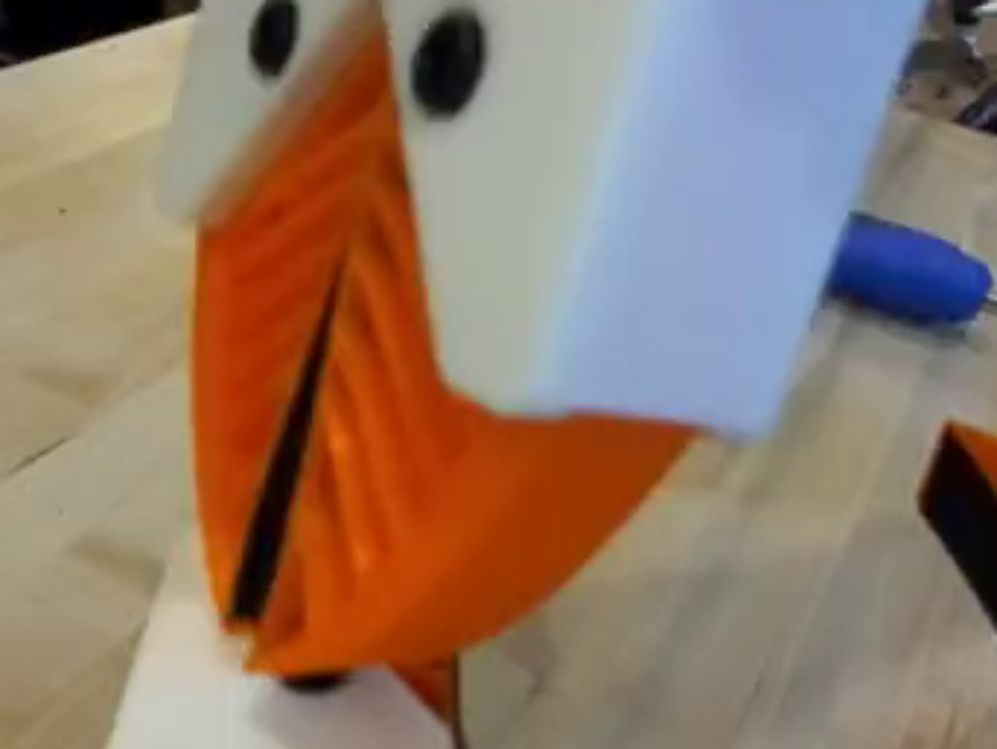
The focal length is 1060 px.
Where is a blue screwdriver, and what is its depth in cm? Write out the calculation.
Location: (908, 275)
Endpoints: (920, 322), (946, 244)
Size in the image = √((946 - 920)² + (322 - 244)²) = 82 px
Real size ≈ 4.3 cm
Depth = focal length · real size / size in the image = 1060 · 4.3 / 82 = 55.6 cm
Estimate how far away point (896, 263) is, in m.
0.57
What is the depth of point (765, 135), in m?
0.10
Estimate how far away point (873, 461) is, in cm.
48.1
